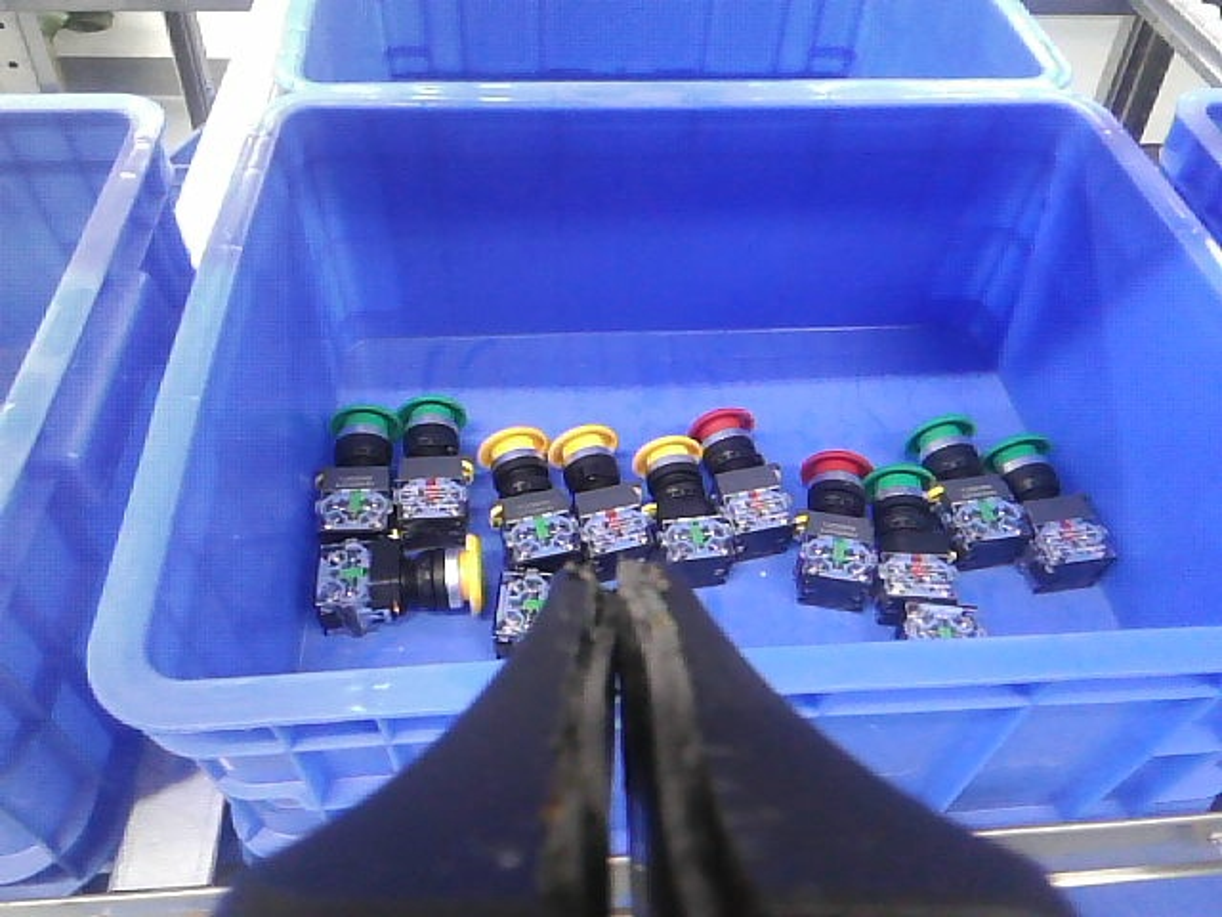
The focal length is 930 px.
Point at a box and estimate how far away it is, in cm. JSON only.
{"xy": [337, 39], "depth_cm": 58.0}
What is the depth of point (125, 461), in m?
0.376
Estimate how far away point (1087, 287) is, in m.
0.481
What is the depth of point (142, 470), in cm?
30.7
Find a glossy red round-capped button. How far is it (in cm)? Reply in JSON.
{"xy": [833, 459], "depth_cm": 48.9}
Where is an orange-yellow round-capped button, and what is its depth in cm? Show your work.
Pixel: (516, 438)
Opposite edges: (478, 452), (545, 436)
Apparent size = sqrt((545 - 478)^2 + (452 - 436)^2) = 69 px
Actual size ≈ 3.6 cm
Distance = focal length * actual size / apparent size = 930 * 3.6 / 69 = 48.5 cm
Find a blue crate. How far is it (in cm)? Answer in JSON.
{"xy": [96, 272], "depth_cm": 37.3}
